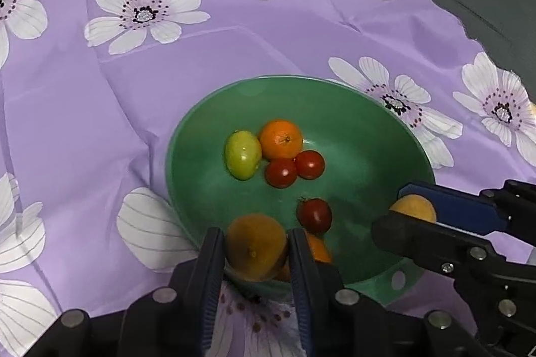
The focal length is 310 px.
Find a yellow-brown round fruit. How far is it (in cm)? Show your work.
Pixel: (256, 246)
Endpoints: (256, 212), (256, 281)
Size in the image = 281 − 212 = 69 px
Actual size ≈ 2.6 cm
Depth = focal length × actual size / size in the image = 310 × 2.6 / 69 = 11.7 cm
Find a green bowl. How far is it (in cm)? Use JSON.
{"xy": [389, 133], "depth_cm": 26.5}
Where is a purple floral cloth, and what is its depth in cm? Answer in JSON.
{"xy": [68, 113], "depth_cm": 32.6}
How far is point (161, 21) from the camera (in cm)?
49.7
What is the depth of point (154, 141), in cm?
30.2
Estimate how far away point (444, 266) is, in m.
0.096
